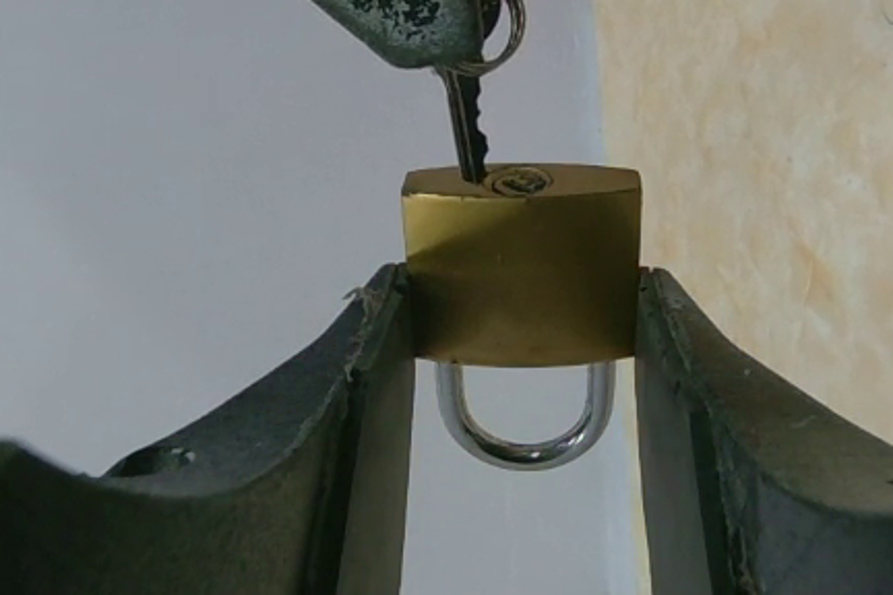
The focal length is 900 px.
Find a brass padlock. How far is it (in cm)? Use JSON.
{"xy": [524, 240], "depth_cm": 13.3}
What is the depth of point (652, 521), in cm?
11.6
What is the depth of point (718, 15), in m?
0.620
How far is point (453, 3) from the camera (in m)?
0.114
